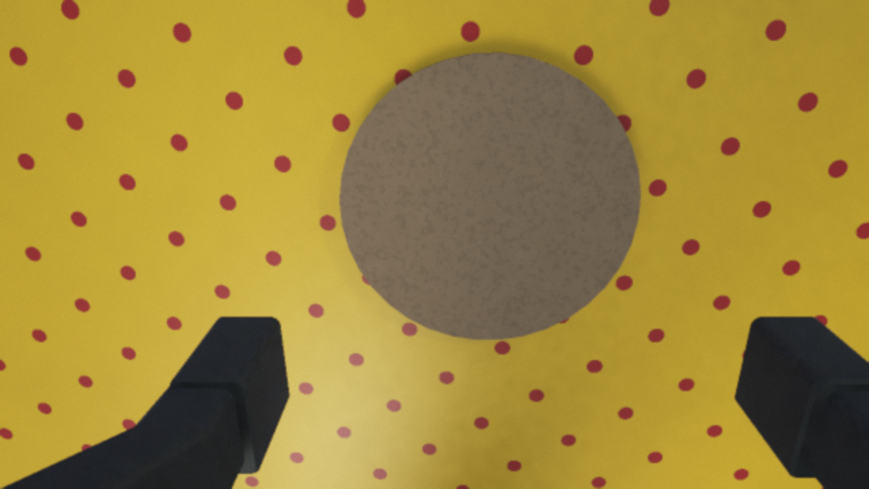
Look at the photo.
| wrist cam up-down from the tool axis to the point at (727,368) (inches; count up as positive) | -2.6 |
| the coaster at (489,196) along-axis offset from the gripper tips (inches) | 3.8 |
| fingertip distance (the point at (349,74)) (inches) | 4.6 |
| the point at (725,280) offset from the fingertips along pointing direction (inches) | 3.8 |
| fingertip plane to the point at (727,368) (inches) | 3.8 |
| the point at (725,280) left or right of hand | right |
| the point at (727,368) left/right from fingers (inches; count right as positive) | 3.6 |
